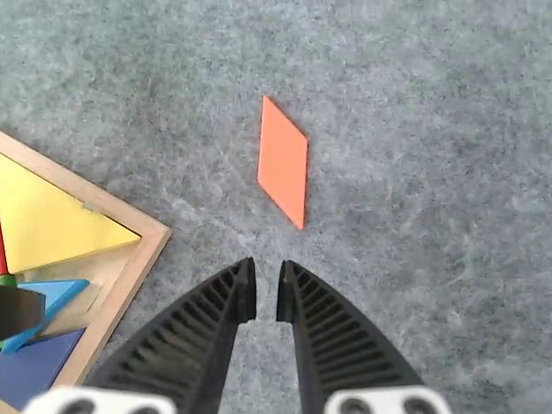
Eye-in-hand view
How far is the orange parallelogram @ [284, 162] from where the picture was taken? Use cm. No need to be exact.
21 centimetres
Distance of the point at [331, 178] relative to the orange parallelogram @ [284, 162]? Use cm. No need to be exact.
3 centimetres
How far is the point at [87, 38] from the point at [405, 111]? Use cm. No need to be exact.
19 centimetres
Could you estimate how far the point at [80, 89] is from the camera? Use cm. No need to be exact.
23 centimetres
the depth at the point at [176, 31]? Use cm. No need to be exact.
24 centimetres
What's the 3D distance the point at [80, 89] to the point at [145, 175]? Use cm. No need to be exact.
7 centimetres
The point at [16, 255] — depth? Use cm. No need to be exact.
21 centimetres
